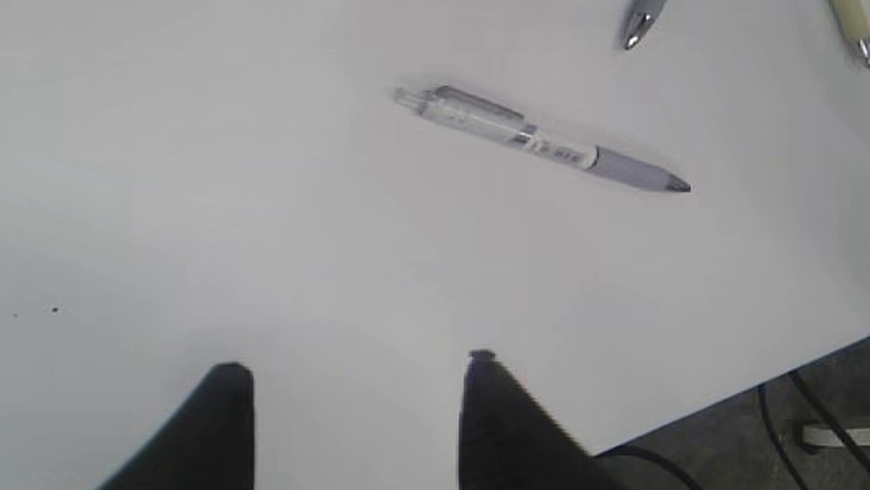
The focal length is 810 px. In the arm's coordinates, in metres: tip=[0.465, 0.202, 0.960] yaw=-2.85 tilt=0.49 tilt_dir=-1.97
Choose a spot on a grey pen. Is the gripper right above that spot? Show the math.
Grey pen: at (543, 143)
Spot straight below the gripper: (184, 295)
Offset right in the image ≈ 0.150 m
Offset up in the image ≈ 0.062 m
Image right, in the arm's axes = (cos(yaw), sin(yaw)) = (cos(-2.85), sin(-2.85)) = (-0.958, -0.287)
Image up, in the arm's axes = (-sin(yaw), cos(yaw)) = (0.287, -0.958)
Move = offset right × image right + offset up × image up = 0.150 × (-0.958, -0.287) + 0.062 × (0.287, -0.958) = (-0.126, -0.102) m
New position = tip + move = (0.465, 0.202) + (-0.126, -0.102) = (0.339, 0.100) m
Length of the move = √((-0.126)² + (-0.102)²) = 0.162 m
Lined up (within 0.02 m)? 0.162 ≥ 0.02, so no
